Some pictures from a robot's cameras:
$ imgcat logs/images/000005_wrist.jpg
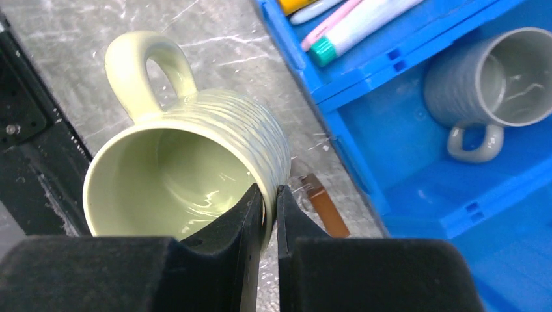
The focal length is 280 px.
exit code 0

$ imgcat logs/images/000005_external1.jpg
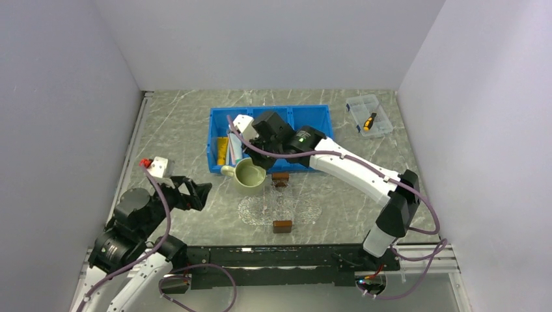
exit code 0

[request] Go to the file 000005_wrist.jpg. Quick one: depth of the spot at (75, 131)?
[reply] 343 mm.
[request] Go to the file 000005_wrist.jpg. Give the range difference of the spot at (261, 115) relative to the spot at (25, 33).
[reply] -160 mm.
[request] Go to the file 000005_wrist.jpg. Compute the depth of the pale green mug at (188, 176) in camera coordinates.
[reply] 189 mm.
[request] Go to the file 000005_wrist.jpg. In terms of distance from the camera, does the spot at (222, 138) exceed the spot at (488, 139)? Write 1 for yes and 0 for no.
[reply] 0
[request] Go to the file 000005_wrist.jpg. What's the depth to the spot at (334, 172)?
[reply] 356 mm.
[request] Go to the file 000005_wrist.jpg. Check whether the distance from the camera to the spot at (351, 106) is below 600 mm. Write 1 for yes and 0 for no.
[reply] 1
